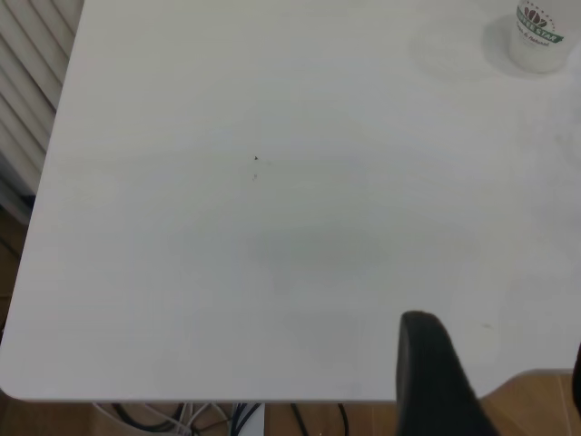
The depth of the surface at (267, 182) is 0.550 metres.
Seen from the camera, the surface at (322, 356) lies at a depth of 0.472 metres.
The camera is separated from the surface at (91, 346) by 0.491 metres.
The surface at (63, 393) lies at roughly 0.475 metres from the camera.
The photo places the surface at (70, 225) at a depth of 0.544 metres.
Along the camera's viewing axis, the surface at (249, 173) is 0.556 metres out.
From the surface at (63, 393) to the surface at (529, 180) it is 0.460 metres.
